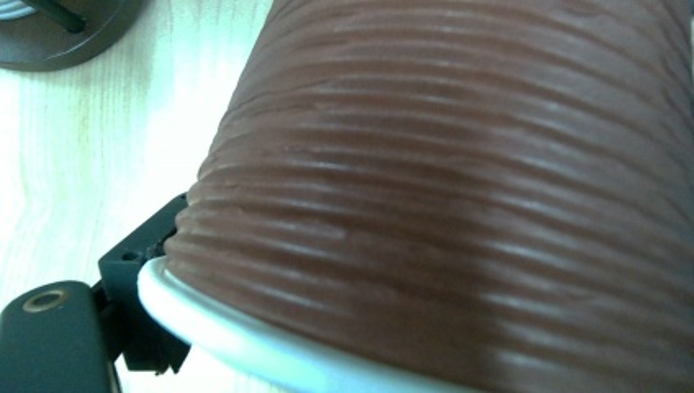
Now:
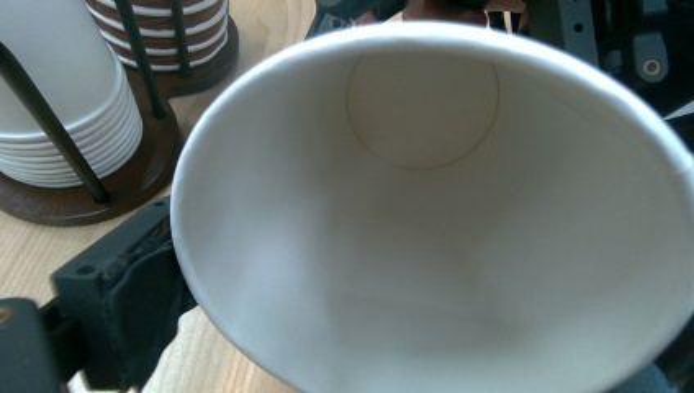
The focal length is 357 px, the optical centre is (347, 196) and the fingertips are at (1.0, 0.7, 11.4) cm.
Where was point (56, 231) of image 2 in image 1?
[48, 78]
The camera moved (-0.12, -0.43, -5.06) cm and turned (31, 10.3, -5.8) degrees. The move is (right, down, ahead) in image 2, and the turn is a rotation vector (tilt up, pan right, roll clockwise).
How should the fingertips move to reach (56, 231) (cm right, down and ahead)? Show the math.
In image 1: (48, 78)
Lens distortion: small
With the camera's turn undone = (48, 78) rotated by (-31, -10.3, 5.8) degrees = (-53, 236)
Parallax in x = -53 - 56 = -109 px
Pixels from centre = -53 - 347 = -400 px
Depth = (focal length * move right - pixels from centre * move ahead) / parallax = (357 * (-0.12) - (-400) * (-5.06)) / (-109) = (-42.84 - 2024) / (-109) = -2066.84 / (-109) = 19.0 cm
Right of the camera: about -15.7 cm
Down from the camera: about 1.9 cm
From the fingertips = (right, down, depth) - fingertips = (-15.7, 1.9, 19.0) - (1.0, 0.7, 11.4) = (-16.7, 1.2, 7.6) cm
Between the fingers? no
